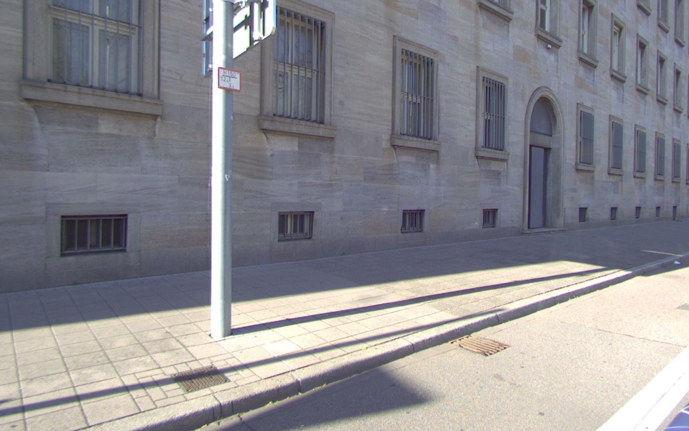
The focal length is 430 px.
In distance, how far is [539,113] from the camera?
1457cm

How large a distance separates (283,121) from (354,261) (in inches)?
111

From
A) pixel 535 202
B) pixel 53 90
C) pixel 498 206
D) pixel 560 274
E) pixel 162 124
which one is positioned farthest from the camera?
pixel 535 202

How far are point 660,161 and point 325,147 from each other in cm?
2214

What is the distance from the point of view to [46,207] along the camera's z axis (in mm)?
5676

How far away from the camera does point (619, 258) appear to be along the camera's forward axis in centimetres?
977

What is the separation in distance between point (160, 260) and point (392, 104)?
5.84 metres

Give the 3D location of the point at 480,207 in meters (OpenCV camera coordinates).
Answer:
(3.80, -0.21, 12.08)

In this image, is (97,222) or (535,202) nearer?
(97,222)

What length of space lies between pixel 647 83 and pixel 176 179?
74.9ft

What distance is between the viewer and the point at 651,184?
2183 cm

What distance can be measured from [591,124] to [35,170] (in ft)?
58.2

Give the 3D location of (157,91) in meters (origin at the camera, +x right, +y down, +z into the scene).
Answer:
(-2.80, -1.78, 6.41)

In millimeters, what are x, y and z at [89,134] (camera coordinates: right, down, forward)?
(-3488, -1072, 5917)

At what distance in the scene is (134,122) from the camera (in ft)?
20.6

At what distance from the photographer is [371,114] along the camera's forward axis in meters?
9.28

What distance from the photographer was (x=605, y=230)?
1559 cm

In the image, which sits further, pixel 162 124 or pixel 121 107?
pixel 162 124

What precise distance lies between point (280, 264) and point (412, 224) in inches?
161

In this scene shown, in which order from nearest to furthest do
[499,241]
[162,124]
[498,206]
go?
[162,124] < [499,241] < [498,206]

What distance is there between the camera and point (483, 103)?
1200 cm

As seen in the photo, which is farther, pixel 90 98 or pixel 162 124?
pixel 162 124

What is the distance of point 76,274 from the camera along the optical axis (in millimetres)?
5920
